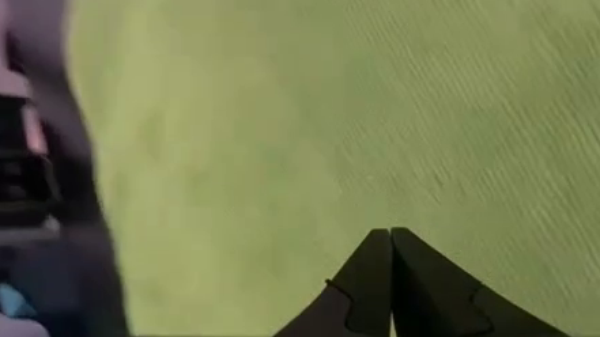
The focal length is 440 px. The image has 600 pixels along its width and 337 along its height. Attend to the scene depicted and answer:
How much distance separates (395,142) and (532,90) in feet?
0.154

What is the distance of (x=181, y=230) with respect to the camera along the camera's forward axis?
230mm

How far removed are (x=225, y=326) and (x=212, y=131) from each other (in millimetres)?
91

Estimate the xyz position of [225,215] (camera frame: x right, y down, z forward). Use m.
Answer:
(-0.034, 0.022, 0.209)

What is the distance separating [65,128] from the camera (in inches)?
12.62

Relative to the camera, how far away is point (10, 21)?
394mm

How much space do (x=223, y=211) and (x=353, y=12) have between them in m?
0.105

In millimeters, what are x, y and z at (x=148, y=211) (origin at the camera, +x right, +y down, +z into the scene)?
(-81, 23, 250)

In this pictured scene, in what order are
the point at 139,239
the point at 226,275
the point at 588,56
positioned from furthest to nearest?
the point at 139,239, the point at 226,275, the point at 588,56

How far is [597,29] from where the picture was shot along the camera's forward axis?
4.37 inches

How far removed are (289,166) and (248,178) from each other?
0.081 ft

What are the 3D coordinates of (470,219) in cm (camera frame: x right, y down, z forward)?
(5.3, 1.6, 13.2)

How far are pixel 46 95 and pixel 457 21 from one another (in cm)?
31.2

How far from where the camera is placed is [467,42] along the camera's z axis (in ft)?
0.445

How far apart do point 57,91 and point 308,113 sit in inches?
9.26

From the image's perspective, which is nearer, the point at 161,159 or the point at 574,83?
the point at 574,83

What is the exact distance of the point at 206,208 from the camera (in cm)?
21.8

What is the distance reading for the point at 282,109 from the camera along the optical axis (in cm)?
18.8

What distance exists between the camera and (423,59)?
0.145 meters

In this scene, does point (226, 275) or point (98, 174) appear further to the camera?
point (98, 174)

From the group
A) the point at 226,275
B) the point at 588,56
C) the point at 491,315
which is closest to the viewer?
the point at 491,315

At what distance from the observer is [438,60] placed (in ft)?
0.465

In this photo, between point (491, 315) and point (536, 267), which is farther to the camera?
point (536, 267)
